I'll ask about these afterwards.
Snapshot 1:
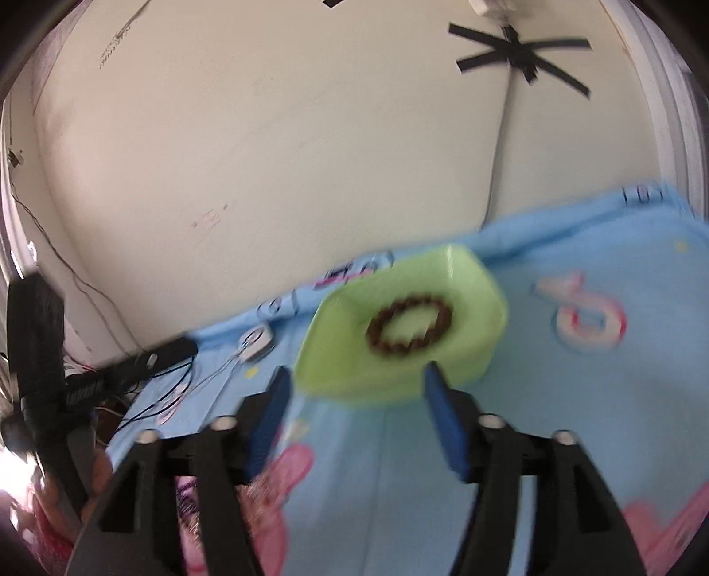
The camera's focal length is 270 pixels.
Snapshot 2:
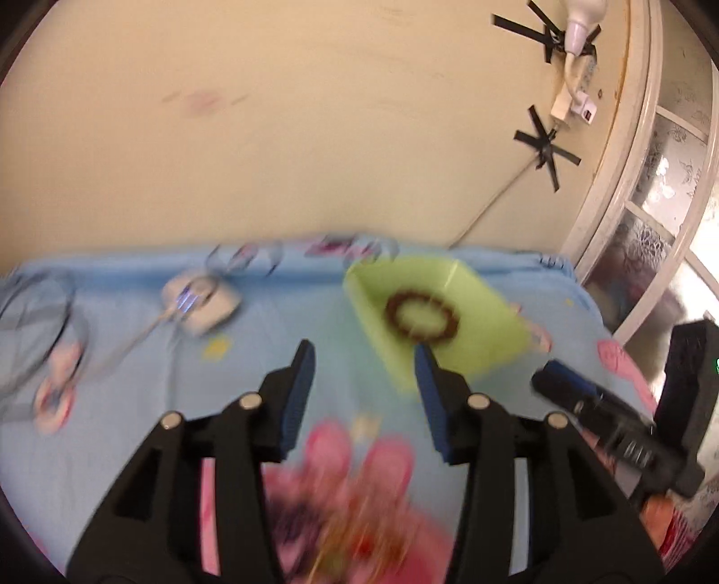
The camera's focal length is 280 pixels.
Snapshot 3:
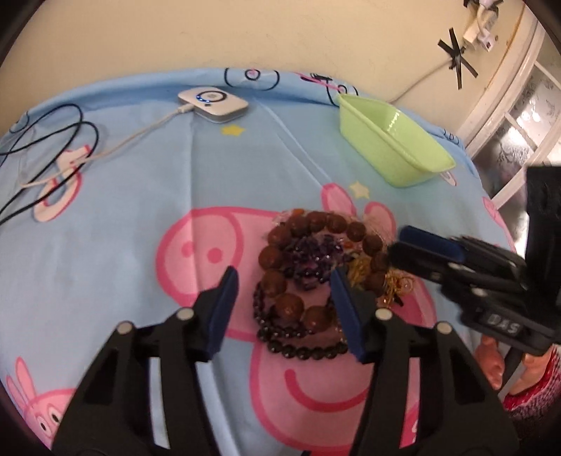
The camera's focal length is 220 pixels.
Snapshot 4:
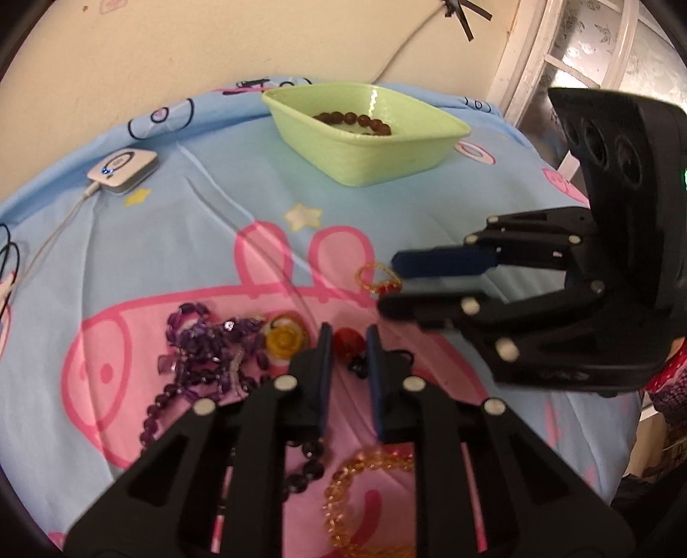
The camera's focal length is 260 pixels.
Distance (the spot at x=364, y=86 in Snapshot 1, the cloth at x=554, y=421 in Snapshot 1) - 14.6 inches
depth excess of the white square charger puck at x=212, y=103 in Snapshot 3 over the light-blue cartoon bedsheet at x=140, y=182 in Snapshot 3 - 2.9 inches
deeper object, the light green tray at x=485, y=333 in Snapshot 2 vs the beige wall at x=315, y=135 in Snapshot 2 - the light green tray
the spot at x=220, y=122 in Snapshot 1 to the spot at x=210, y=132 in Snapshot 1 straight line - 0.9 inches
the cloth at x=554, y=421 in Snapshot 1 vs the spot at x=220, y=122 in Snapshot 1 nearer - the cloth at x=554, y=421 in Snapshot 1
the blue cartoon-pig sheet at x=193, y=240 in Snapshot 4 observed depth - 6.0 inches
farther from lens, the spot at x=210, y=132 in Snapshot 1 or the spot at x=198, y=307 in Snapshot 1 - the spot at x=198, y=307 in Snapshot 1
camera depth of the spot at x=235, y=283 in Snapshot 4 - 5.5 inches
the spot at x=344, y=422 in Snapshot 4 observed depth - 4.1 inches
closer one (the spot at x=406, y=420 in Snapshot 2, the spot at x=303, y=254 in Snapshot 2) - the spot at x=406, y=420 in Snapshot 2
